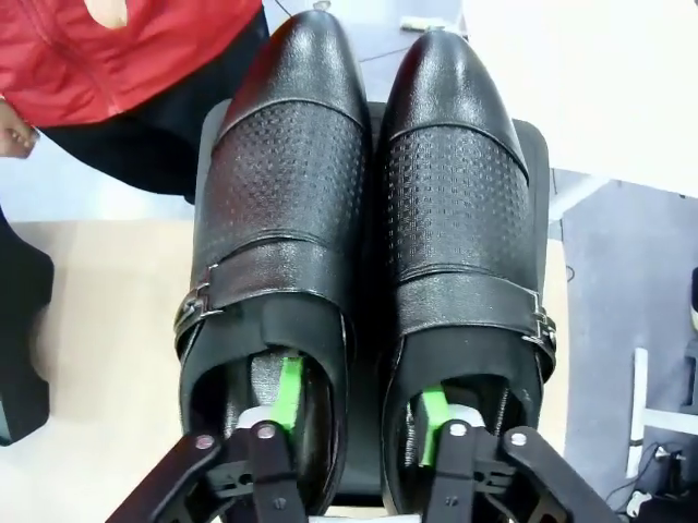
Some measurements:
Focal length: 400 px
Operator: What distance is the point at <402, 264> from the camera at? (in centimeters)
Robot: 14.8
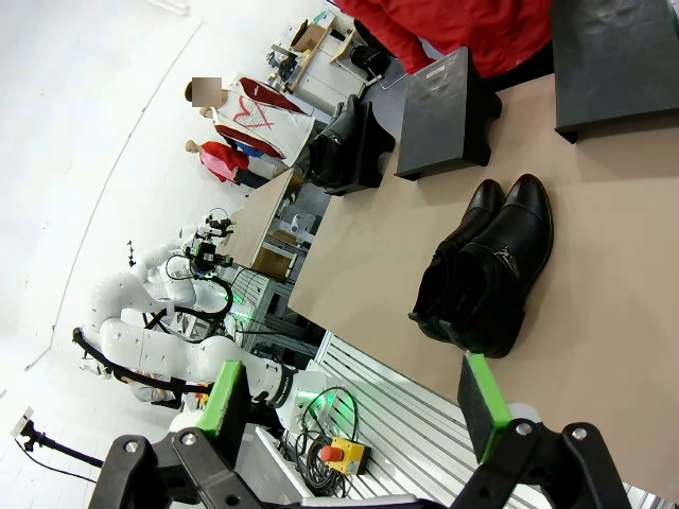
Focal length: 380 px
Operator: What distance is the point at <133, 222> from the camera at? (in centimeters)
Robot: 415.2
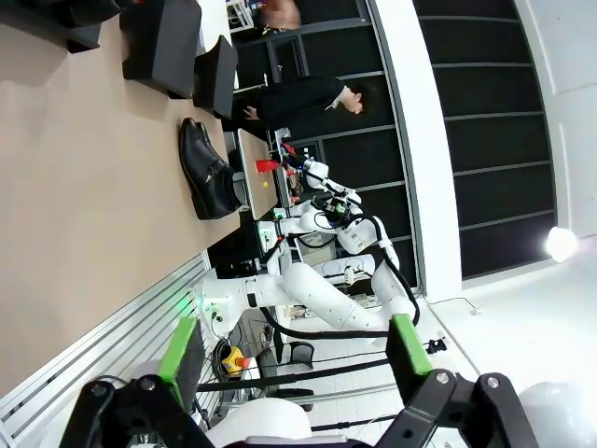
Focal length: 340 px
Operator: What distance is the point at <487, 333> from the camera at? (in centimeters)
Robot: 309.5
